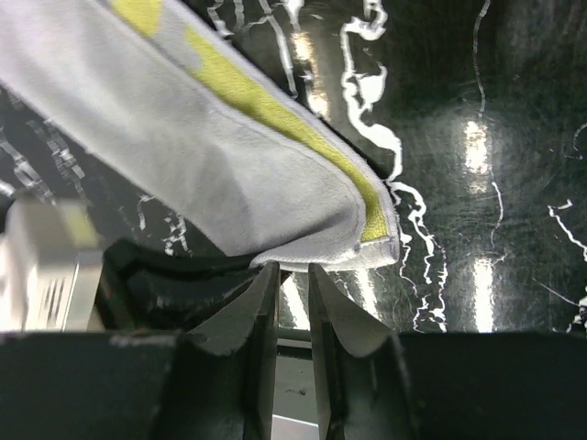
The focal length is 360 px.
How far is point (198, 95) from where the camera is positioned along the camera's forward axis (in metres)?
0.224

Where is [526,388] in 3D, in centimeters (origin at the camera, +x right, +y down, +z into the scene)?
(2.0, 1.4, 3.1)

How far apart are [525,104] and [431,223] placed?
0.081 metres

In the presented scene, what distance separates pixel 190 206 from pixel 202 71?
0.106 m

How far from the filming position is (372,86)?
18.6 centimetres

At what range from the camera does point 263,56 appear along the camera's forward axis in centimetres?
19.6

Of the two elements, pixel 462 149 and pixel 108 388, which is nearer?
pixel 108 388

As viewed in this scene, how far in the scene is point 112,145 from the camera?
0.275 meters

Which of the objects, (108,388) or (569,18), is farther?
(569,18)

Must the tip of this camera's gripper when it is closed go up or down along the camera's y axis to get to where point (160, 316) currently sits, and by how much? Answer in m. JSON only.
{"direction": "down", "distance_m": 0.025}

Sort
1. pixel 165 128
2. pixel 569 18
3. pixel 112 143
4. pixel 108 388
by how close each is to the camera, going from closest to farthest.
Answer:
pixel 108 388 < pixel 569 18 < pixel 165 128 < pixel 112 143

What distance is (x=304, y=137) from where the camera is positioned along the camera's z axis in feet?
0.699

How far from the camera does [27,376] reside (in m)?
0.031

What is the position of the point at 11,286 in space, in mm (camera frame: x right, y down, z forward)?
(-99, 22, 123)

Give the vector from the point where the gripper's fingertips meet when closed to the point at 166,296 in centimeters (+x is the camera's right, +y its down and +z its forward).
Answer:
(-6.3, 1.6, 2.7)

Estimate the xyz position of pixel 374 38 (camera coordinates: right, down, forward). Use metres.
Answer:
(0.038, -0.090, 0.173)

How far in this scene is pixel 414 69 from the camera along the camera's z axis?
0.175 metres

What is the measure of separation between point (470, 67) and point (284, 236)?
15.2 centimetres

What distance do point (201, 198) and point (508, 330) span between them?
0.785 feet

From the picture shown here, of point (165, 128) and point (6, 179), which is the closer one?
point (165, 128)

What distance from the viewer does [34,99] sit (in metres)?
0.274

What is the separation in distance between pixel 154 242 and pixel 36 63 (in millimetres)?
163

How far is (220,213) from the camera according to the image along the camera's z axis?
272mm

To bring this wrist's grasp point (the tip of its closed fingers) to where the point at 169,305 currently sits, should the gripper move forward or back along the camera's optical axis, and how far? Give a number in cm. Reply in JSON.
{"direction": "forward", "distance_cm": 2.4}

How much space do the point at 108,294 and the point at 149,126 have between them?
129mm

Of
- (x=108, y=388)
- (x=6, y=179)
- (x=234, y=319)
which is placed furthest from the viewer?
(x=6, y=179)

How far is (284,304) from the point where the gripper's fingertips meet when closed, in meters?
0.176
